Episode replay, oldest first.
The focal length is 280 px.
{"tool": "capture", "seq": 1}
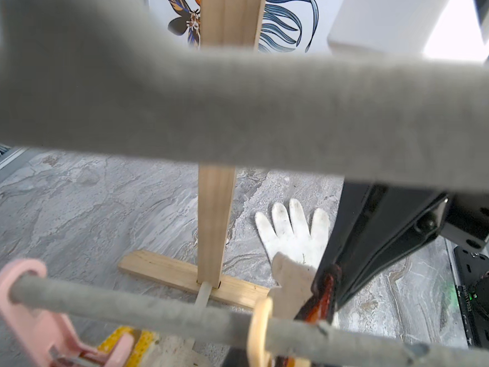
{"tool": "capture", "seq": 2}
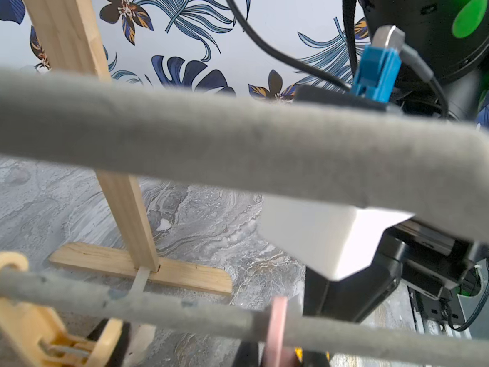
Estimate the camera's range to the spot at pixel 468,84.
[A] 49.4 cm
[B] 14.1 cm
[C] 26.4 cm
[B]

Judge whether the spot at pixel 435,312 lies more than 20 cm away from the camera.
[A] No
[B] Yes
[B]

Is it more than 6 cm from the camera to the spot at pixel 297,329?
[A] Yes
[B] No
[A]

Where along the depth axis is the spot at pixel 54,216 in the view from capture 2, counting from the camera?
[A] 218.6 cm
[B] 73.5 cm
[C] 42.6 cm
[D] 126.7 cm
[C]

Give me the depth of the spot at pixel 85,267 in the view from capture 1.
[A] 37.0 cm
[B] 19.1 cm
[A]

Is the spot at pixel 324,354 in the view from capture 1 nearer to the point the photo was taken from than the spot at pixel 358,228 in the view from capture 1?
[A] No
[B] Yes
[B]

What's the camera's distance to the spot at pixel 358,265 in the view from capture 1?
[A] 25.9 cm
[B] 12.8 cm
[B]

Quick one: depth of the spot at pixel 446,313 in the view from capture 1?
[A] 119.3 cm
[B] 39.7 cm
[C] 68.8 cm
[B]

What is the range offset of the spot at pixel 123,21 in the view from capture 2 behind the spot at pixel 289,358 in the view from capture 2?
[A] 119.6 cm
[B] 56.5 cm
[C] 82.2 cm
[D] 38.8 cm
[B]

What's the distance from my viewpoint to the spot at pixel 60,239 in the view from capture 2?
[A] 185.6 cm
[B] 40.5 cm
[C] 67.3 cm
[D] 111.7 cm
[B]

